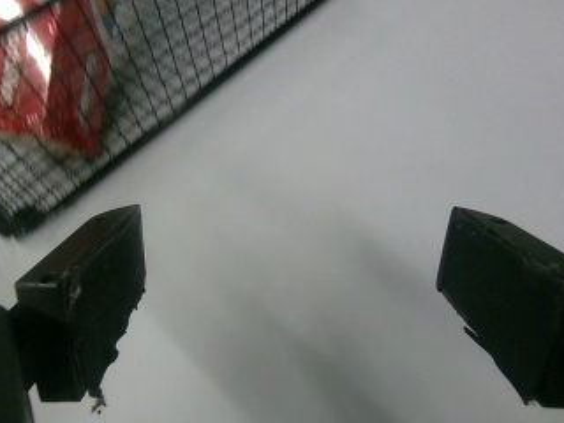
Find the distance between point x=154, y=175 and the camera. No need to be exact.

About 0.23 metres.

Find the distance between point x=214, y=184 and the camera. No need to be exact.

About 0.23 metres.

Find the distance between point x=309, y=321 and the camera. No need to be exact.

About 0.18 metres.

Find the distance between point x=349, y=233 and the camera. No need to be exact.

About 0.21 metres.

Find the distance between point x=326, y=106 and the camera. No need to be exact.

About 0.26 metres.

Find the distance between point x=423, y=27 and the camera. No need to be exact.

About 0.30 metres.

